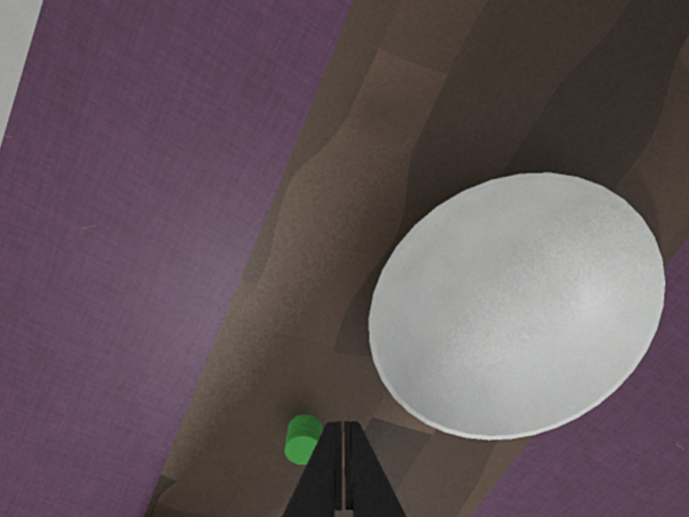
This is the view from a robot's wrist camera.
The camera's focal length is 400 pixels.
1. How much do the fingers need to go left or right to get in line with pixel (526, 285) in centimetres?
right 11.5 centimetres
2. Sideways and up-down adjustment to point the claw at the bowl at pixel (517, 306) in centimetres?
right 11.1 centimetres, up 1.0 centimetres
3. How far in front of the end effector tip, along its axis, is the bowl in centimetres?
about 10.0 centimetres
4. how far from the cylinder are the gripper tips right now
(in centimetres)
about 11.8 centimetres
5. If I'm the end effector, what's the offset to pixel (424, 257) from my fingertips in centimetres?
right 4.8 centimetres, up 4.5 centimetres, forward 9.0 centimetres
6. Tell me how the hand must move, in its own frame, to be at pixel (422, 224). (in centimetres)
right 4.1 centimetres, up 6.9 centimetres, forward 6.7 centimetres
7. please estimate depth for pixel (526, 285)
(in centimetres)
about 25.1 centimetres
